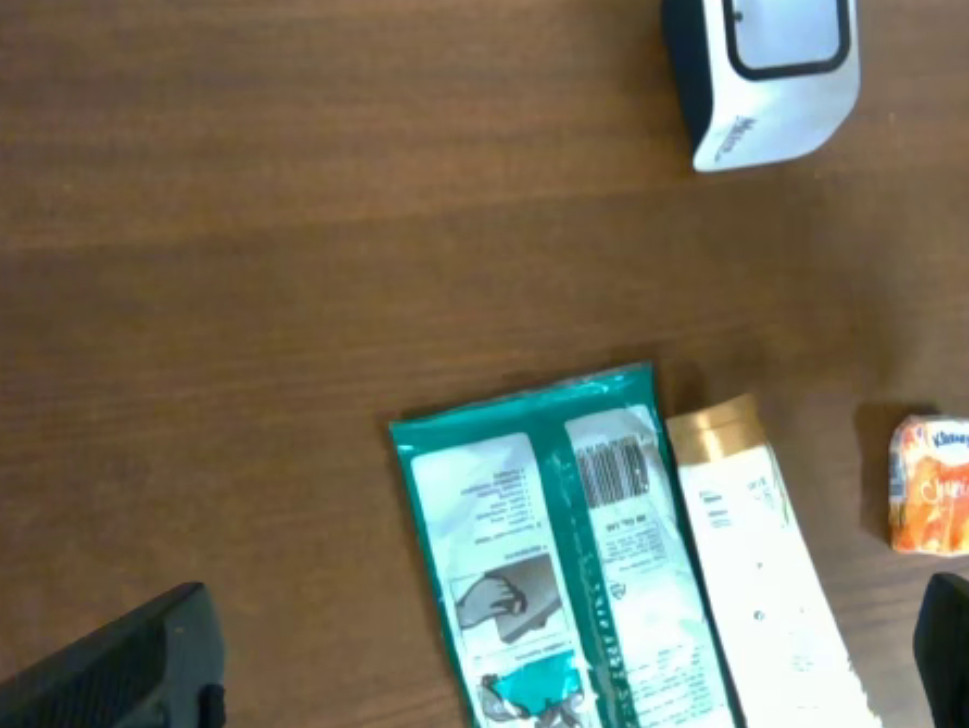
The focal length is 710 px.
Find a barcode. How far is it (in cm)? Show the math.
Location: (611, 463)
Endpoints: (583, 479), (647, 464)
Apparent span = sqrt((647 - 583)^2 + (479 - 464)^2) = 66 px
Physical span: about 3.5 cm
Distance from the camera = focal length * physical span / apparent span = 710 * 3.5 / 66 = 37.7 cm
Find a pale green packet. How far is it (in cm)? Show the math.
Location: (539, 483)
Endpoints: (443, 619), (688, 560)
Apparent span = sqrt((688 - 443)^2 + (619 - 560)^2) = 252 px
Physical span: about 12.9 cm
Distance from the camera = focal length * physical span / apparent span = 710 * 12.9 / 252 = 36.3 cm
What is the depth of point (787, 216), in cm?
43.3
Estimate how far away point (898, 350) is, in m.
0.435
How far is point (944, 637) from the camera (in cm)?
8.9
